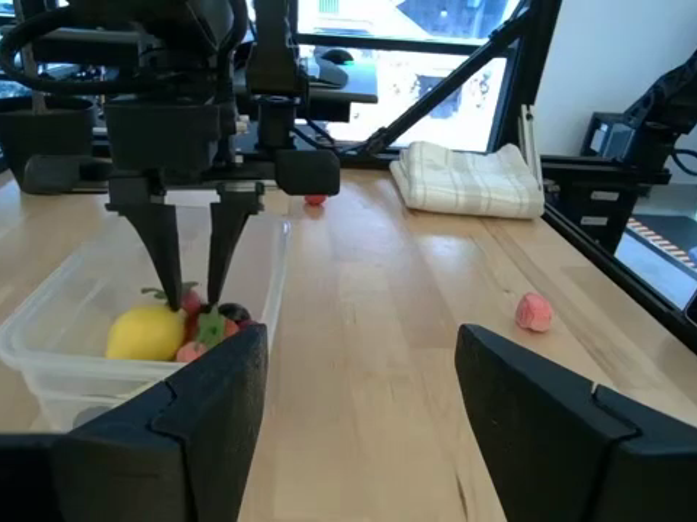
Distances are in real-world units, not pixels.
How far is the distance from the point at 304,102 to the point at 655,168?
54.5 centimetres

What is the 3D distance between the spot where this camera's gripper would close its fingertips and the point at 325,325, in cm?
25.8

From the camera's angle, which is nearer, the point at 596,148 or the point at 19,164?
the point at 19,164

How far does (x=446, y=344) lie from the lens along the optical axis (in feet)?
1.176

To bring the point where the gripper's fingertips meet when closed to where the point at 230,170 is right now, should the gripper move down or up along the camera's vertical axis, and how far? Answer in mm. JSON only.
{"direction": "up", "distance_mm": 74}

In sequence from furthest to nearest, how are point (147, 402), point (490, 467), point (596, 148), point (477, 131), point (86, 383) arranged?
point (596, 148) > point (477, 131) > point (86, 383) > point (490, 467) > point (147, 402)

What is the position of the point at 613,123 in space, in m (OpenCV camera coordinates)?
(1.362, -0.708, 2.496)

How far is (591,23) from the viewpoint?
8.044 ft

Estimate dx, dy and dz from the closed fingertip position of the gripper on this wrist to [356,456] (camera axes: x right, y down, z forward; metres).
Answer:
(0.001, 0.089, 0.151)

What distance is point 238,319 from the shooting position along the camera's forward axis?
0.290 meters

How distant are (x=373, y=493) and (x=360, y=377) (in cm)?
8.7

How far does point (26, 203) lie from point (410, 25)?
119.39 inches

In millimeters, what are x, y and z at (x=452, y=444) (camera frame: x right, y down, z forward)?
(60, 107, 276)

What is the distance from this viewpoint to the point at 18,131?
48.0 cm

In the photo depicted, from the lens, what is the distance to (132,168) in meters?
0.233

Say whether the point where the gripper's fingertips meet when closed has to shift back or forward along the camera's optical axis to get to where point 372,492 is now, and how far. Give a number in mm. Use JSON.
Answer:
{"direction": "forward", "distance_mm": 132}

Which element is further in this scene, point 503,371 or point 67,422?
point 67,422

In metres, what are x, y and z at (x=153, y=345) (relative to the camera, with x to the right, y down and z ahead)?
(-0.117, 0.051, 0.274)

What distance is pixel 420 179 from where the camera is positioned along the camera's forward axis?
592 millimetres

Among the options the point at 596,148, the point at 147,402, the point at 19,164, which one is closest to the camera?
the point at 147,402

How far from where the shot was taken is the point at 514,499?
0.082m

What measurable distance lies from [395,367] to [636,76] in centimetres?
290.4

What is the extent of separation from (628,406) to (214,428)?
0.199 ft

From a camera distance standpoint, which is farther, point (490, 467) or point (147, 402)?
point (490, 467)

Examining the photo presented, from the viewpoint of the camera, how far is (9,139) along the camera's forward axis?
48.5 cm

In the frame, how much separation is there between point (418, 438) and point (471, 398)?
195mm

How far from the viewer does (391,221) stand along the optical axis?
56.1 cm
